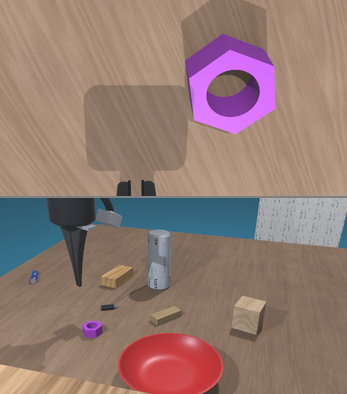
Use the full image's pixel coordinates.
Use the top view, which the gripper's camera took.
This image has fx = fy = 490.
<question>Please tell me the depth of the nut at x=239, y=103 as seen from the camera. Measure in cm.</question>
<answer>It's about 20.0 cm away.</answer>
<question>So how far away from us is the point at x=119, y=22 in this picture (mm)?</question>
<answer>Depth: 189 mm.</answer>
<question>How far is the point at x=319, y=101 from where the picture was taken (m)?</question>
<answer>0.212 m or so.</answer>
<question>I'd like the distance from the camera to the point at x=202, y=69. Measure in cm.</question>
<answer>I'd estimate 18.2 cm.</answer>
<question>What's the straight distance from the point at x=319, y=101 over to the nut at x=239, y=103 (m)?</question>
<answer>Just about 0.038 m.</answer>
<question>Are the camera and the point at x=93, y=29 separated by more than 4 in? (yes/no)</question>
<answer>Yes</answer>
